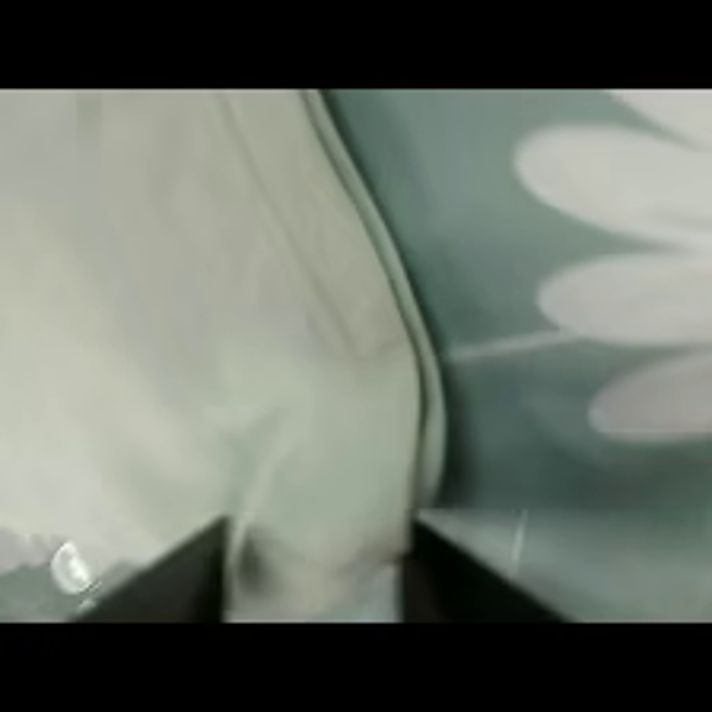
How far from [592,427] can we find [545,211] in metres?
0.044

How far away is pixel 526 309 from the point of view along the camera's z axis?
133mm

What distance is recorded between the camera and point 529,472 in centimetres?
15.4

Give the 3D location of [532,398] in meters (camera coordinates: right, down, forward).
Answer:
(0.044, 0.001, 0.144)

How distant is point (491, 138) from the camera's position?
11.9 centimetres

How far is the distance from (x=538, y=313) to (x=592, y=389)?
1.8 cm

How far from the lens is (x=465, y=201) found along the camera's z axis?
12.8cm

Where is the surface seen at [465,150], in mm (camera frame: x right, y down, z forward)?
(26, -41, 123)

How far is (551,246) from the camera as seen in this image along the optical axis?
4.86 inches

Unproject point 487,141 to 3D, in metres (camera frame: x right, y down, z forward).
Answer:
(0.029, -0.042, 0.119)

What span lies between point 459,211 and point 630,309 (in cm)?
3.4

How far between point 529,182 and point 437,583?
0.274ft

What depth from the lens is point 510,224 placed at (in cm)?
12.7

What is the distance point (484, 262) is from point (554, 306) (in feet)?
0.048

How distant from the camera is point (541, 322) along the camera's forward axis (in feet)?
0.436

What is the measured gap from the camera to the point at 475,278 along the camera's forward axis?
13.5cm

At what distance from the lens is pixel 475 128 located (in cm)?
11.9
